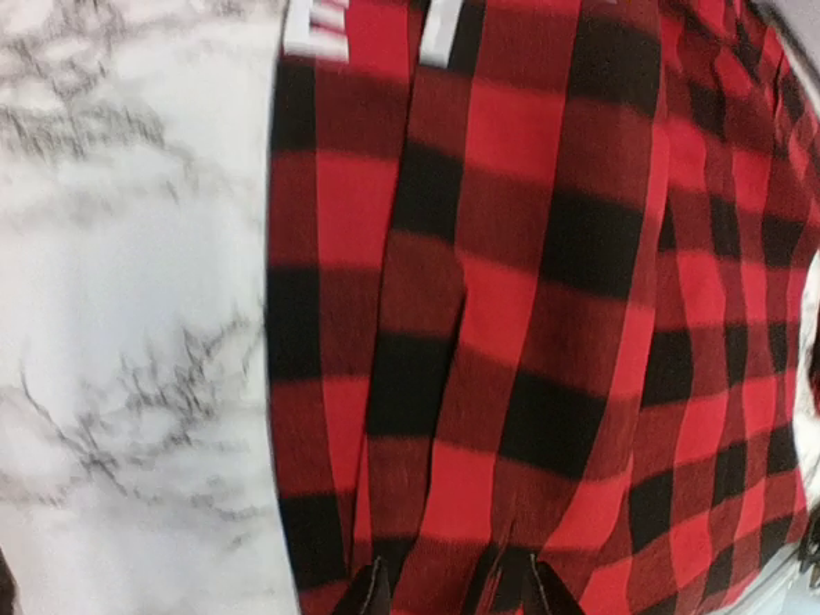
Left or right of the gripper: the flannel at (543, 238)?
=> right
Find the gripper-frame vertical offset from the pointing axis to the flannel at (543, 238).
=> 5 centimetres up
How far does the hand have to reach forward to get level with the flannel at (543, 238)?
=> 11 centimetres
